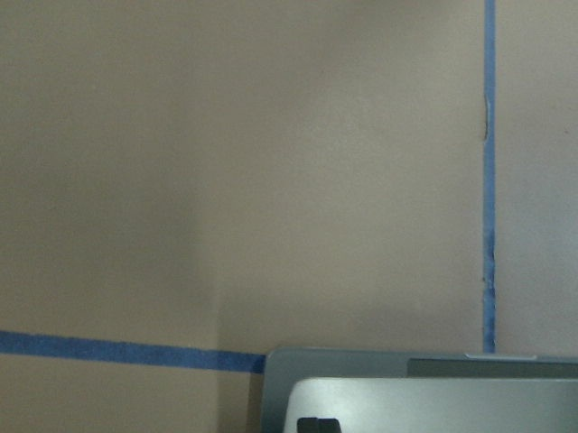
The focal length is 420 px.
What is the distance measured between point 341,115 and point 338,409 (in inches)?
6.87

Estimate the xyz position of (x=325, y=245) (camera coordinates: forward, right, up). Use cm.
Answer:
(25.3, 2.2, -1.6)

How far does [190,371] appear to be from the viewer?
22.0 centimetres

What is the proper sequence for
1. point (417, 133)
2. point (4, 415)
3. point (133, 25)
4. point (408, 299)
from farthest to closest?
point (417, 133) → point (408, 299) → point (133, 25) → point (4, 415)

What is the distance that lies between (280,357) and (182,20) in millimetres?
203

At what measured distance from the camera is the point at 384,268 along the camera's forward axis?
0.862ft

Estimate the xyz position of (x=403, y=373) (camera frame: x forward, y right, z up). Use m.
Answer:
(0.246, 0.067, -0.091)

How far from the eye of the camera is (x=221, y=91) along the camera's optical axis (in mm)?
249

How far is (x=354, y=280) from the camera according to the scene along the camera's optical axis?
10.06 inches

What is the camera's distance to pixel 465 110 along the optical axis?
0.30 meters

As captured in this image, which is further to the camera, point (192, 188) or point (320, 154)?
point (320, 154)

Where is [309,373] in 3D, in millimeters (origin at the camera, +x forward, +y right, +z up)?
(229, 11, -84)

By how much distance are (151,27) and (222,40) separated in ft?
0.14

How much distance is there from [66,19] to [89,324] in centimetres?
16.5

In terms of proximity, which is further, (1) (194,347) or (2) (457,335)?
(2) (457,335)

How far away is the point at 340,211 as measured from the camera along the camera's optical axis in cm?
26.0

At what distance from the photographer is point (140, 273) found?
22.0 cm

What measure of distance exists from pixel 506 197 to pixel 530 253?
0.04 metres

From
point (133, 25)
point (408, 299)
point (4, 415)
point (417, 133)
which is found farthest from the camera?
point (417, 133)

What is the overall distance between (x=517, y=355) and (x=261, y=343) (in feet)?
0.56

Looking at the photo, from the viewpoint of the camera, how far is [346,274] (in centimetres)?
25.4

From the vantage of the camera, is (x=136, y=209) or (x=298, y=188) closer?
(x=136, y=209)

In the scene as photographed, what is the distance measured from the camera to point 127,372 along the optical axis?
21.1 centimetres
